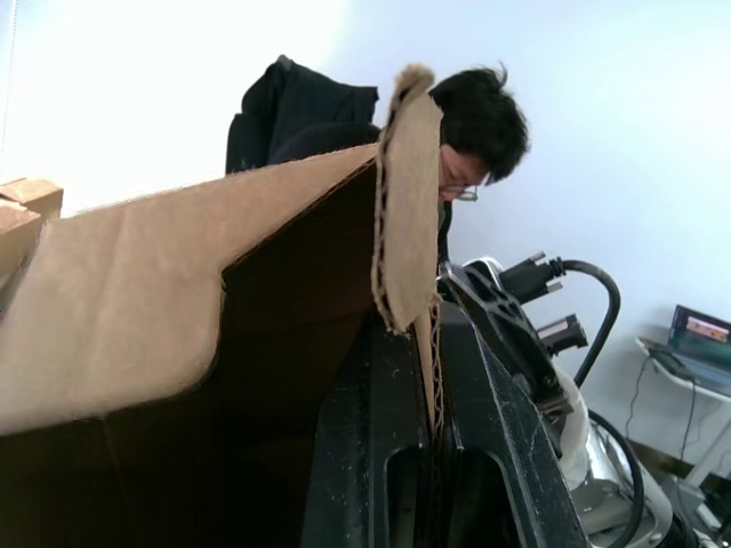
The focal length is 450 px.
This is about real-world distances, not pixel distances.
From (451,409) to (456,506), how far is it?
13mm

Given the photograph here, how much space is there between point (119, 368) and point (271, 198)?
3.1 cm

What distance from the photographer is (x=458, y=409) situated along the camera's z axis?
0.063 m

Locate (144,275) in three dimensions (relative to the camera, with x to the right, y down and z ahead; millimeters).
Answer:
(-32, 1, 64)

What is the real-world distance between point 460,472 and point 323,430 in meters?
0.019

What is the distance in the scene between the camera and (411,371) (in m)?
0.068

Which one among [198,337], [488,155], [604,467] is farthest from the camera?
[488,155]

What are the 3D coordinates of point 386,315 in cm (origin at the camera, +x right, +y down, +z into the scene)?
(0.3, 0.6, 6.4)

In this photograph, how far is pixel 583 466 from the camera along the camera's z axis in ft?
0.746

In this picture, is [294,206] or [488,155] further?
[488,155]

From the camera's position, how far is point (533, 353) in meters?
0.177

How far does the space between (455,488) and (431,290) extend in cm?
2.8

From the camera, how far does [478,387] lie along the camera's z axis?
0.216 ft

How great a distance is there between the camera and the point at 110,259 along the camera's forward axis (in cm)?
6.6

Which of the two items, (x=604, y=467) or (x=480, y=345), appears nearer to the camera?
(x=480, y=345)

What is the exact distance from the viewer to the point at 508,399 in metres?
0.068

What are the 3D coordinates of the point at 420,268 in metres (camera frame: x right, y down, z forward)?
(0.008, 0.000, 0.068)

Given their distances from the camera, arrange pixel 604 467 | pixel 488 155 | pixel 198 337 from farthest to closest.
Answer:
pixel 488 155 > pixel 604 467 > pixel 198 337

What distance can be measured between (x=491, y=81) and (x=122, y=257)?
93.4cm

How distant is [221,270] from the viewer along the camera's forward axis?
0.062m

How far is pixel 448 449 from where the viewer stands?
6.0 cm
